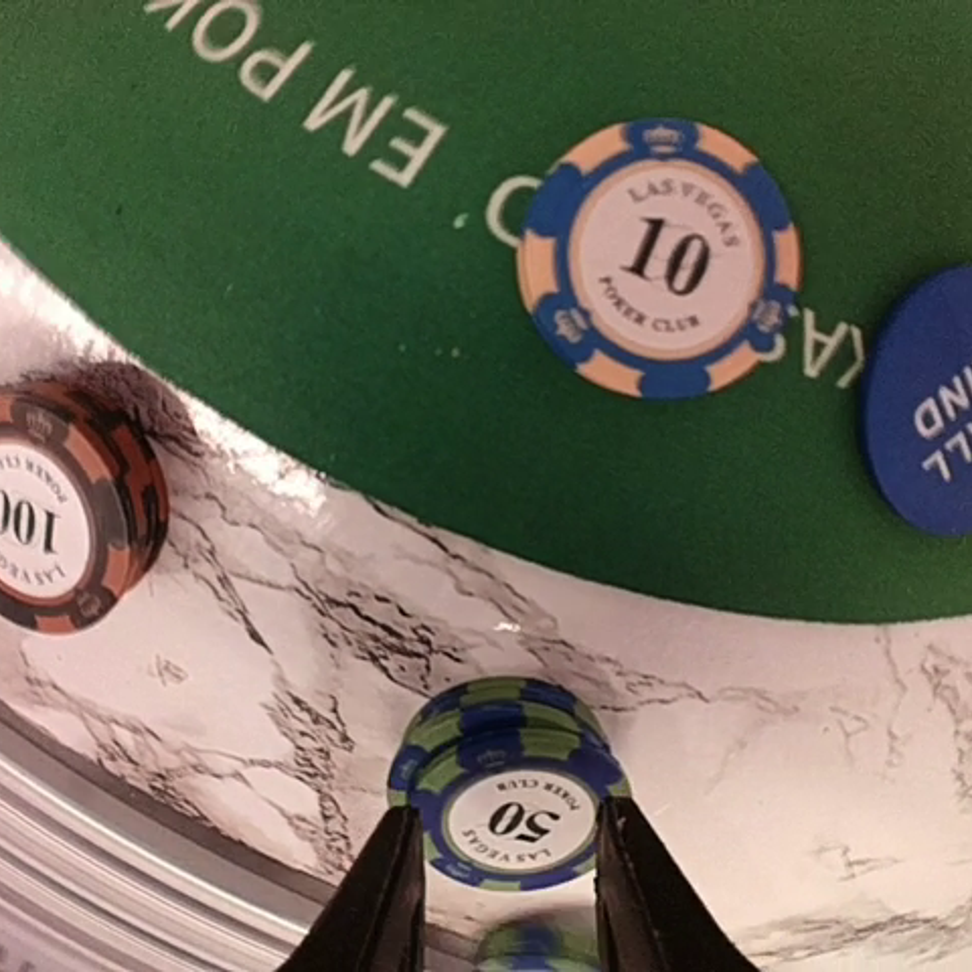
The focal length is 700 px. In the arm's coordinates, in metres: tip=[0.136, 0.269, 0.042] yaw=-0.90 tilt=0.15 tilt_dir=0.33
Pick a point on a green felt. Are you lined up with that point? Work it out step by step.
Green felt: pixel (333, 304)
Where the gripper would land: (507, 781)
Offset right in the image ≈ -0.023 m
Offset up in the image ≈ 0.073 m
Image right, in the arm's axes = (cos(yaw), sin(yaw)) = (cos(-0.90), sin(-0.90)) = (0.622, -0.783)
Image up, in the arm's axes = (-sin(yaw), cos(yaw)) = (0.783, 0.622)
Move = offset right × image right + offset up × image up = -0.023 × (0.622, -0.783) + 0.073 × (0.783, 0.622) = (0.043, 0.063) m
Goal = tip + move = (0.136, 0.269) + (0.043, 0.063) = (0.179, 0.332) m
Distance to move = √(0.043² + 0.063²) = 0.076 m
Lined up (within 0.02 m)? 0.076 ≥ 0.02, so no
